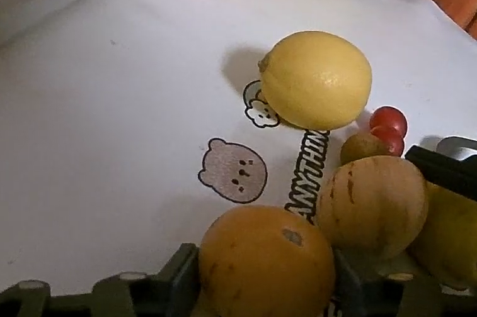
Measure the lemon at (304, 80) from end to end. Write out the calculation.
True span ≈ 6.0 cm
Opposite edges: (261, 80), (371, 80)
Span in the image = 371 - 261 = 110 px
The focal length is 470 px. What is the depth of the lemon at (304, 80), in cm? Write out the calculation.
Depth = focal length · true span / span in the image = 470 · 6.0 / 110 = 25.6 cm
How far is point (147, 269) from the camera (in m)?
0.163
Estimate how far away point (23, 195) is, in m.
0.159
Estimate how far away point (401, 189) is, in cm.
18.4
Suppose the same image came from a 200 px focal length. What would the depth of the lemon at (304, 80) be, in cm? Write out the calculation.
Depth = focal length · true span / span in the image = 200 · 6.0 / 110 = 10.9 cm
